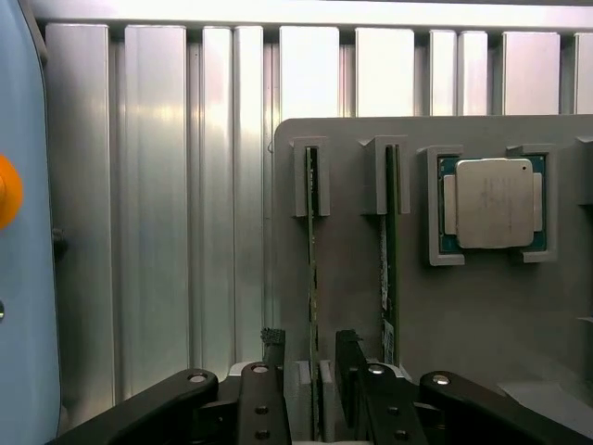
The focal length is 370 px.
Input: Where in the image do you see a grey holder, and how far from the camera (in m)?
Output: (464, 306), 0.189 m
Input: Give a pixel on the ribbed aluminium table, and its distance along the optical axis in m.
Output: (167, 232), 0.190 m
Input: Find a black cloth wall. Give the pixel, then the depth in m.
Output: This image doesn't seem to have a black cloth wall in it.
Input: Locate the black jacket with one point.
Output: I don't see the black jacket anywhere in the frame.
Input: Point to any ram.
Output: (313, 270)
